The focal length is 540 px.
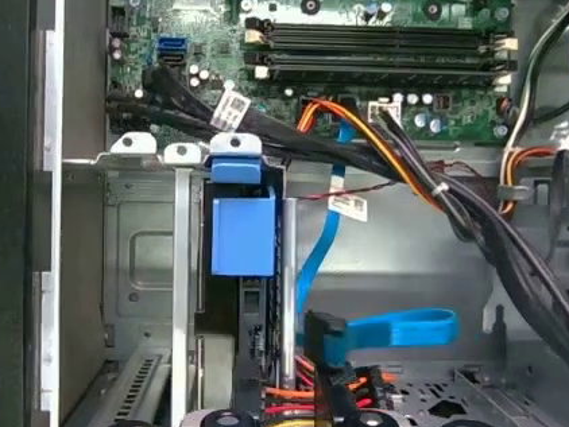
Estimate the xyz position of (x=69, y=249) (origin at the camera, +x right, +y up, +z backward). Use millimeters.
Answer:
(-103, -17, -251)

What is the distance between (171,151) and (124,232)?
16.7 centimetres

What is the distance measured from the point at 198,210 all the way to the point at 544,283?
164 millimetres

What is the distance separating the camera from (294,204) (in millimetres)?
196

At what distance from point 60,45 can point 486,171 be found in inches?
10.59

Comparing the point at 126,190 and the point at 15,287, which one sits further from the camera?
the point at 126,190

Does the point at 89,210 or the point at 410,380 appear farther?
the point at 410,380

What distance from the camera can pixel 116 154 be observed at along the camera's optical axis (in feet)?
0.586

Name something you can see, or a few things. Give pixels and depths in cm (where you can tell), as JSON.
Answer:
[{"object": "blue flat cable", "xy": [401, 326]}, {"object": "disk", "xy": [242, 228], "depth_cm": 18.3}]

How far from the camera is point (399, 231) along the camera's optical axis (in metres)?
0.353

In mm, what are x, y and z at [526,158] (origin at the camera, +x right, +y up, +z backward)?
(139, 32, -313)

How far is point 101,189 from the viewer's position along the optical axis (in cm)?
32.1

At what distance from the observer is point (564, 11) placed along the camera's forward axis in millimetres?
325

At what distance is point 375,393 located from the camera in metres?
0.203

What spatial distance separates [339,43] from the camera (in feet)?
1.031

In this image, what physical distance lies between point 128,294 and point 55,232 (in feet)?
0.564

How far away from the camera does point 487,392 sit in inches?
13.25
